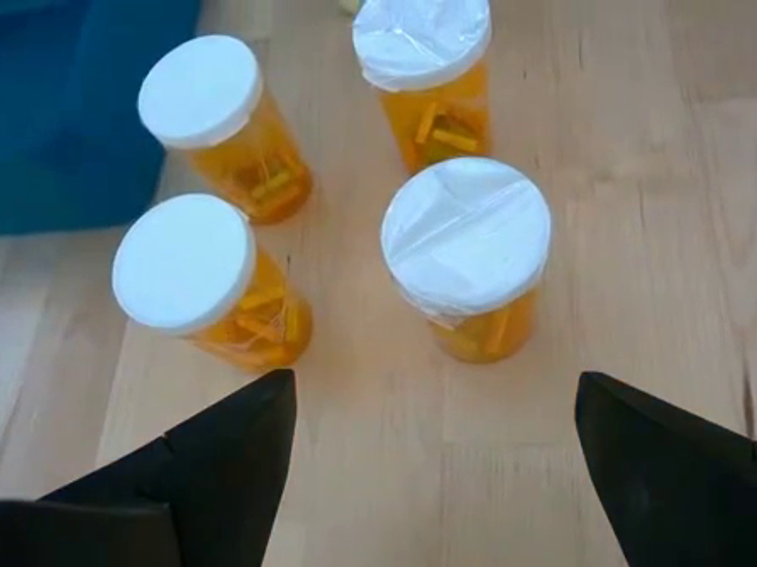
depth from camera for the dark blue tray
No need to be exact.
About 21 centimeters from the camera.
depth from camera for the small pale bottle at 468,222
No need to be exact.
About 15 centimeters from the camera.
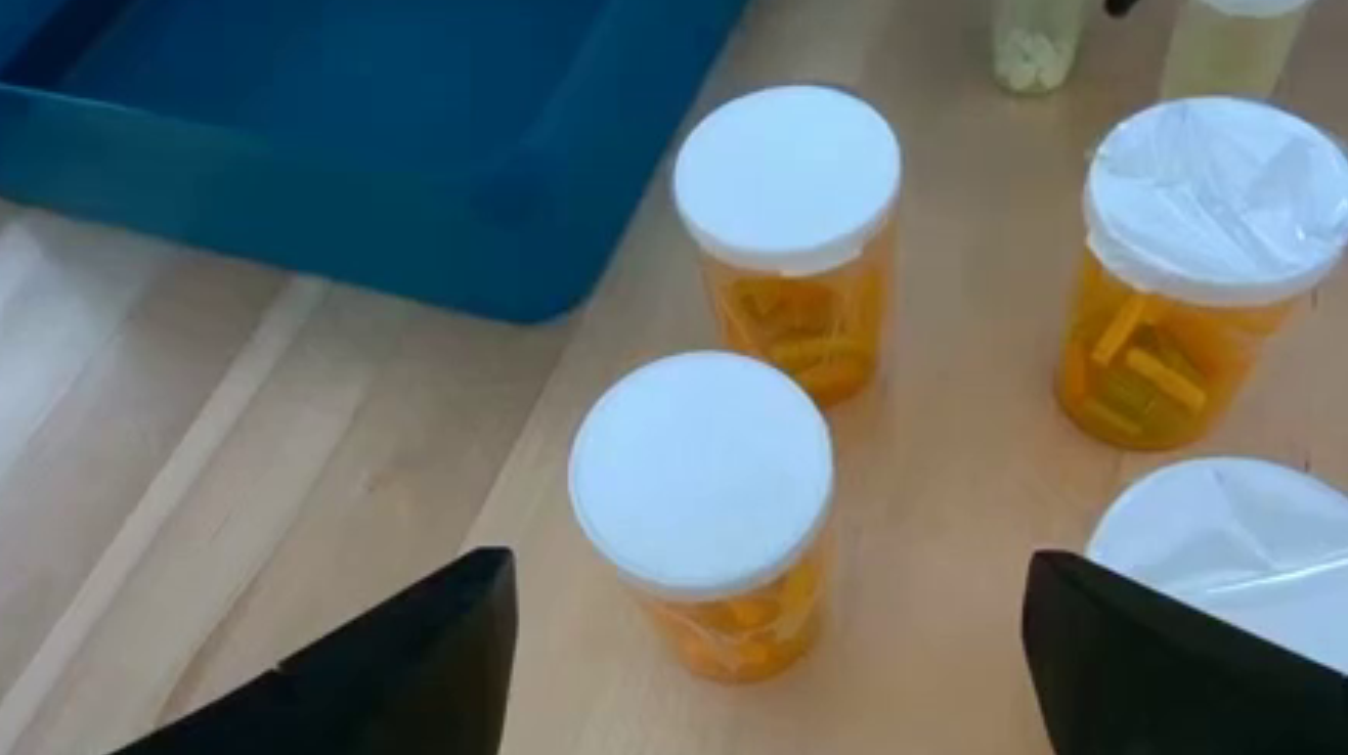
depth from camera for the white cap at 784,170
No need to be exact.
About 20 centimeters from the camera.
